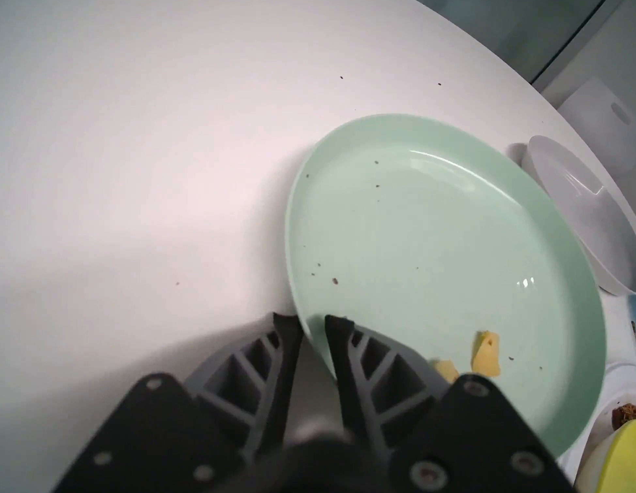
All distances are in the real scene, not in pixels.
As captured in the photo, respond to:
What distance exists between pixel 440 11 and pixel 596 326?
3.323ft

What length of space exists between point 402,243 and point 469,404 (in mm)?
109

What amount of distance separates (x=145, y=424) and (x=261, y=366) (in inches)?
1.55

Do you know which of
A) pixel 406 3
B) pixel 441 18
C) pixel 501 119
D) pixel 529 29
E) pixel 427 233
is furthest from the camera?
pixel 529 29

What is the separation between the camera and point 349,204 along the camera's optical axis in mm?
169

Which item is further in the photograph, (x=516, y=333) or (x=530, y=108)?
(x=530, y=108)

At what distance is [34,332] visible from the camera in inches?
3.40

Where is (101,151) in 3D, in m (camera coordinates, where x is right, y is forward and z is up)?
(-0.095, 0.128, 0.041)

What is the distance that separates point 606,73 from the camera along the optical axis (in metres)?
1.22

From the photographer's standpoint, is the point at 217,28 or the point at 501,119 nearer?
the point at 217,28

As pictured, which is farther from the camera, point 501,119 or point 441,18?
point 441,18

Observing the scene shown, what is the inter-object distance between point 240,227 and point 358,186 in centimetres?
7.5

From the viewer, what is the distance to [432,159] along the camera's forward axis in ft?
0.71

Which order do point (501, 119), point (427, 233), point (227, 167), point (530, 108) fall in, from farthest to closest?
point (530, 108) → point (501, 119) → point (427, 233) → point (227, 167)

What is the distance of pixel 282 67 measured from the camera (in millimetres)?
216

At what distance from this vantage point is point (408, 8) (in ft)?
1.49

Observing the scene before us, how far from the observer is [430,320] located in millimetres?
154

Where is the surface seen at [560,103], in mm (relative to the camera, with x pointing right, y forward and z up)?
(1258, 1446, 736)

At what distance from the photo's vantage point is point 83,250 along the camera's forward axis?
0.11 metres

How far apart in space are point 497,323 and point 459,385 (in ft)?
0.37

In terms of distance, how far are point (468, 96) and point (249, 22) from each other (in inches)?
9.62

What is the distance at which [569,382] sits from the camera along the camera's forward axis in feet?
0.51

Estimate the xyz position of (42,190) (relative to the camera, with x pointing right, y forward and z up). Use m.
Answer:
(-0.108, 0.109, 0.021)
